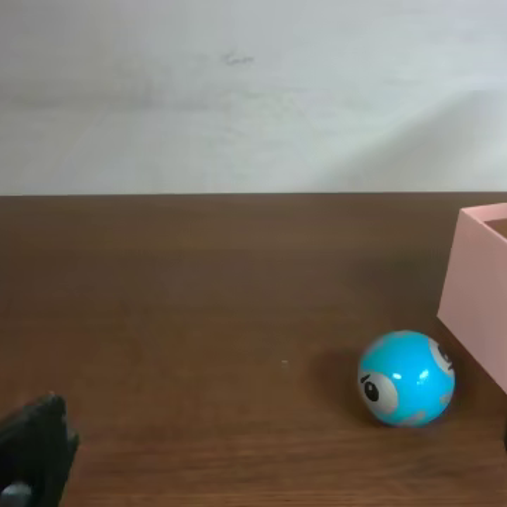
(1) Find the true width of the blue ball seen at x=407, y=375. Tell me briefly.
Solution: Approximately 5.4 centimeters.
